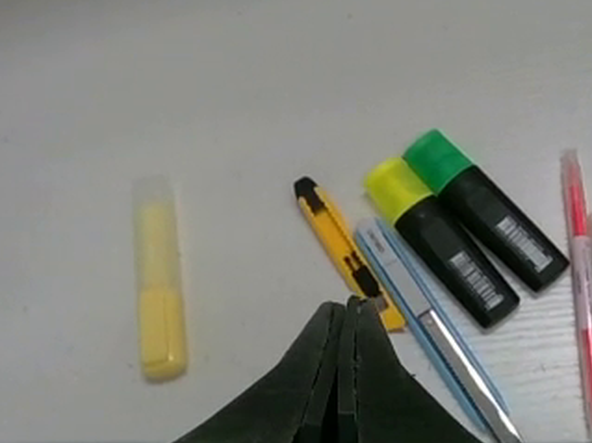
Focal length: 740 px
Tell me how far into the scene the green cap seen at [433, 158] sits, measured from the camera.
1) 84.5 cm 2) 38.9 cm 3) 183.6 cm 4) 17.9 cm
2
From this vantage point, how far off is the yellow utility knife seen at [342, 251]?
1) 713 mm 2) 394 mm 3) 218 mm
2
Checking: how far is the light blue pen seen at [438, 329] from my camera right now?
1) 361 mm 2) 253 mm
1
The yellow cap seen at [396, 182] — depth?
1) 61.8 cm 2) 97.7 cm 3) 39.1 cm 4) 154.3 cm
3
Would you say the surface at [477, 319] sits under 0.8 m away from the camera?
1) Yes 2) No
1
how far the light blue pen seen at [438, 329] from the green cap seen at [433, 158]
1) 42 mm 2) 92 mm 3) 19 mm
2
